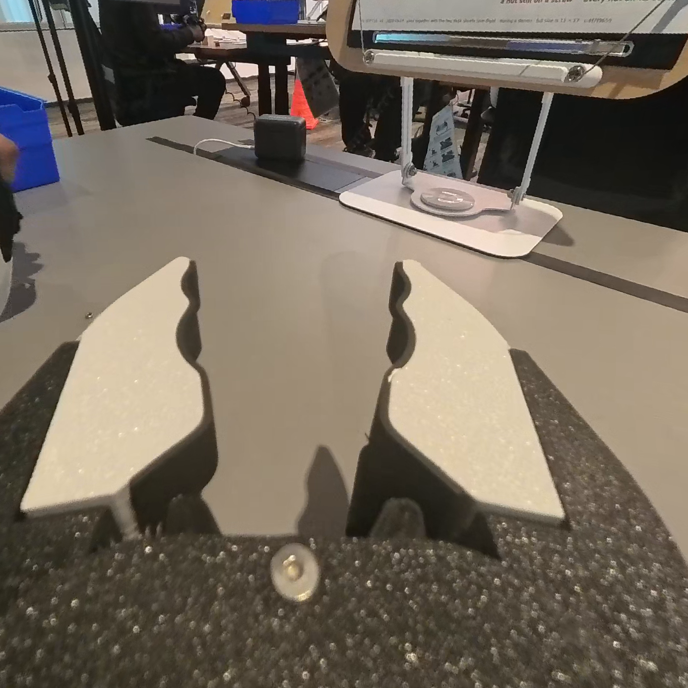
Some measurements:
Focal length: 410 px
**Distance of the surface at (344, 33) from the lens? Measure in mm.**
406

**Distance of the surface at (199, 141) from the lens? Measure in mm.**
659

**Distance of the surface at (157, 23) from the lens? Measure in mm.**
1892

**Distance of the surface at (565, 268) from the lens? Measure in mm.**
396

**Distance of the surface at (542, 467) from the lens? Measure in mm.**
74

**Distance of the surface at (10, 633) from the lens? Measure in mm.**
44

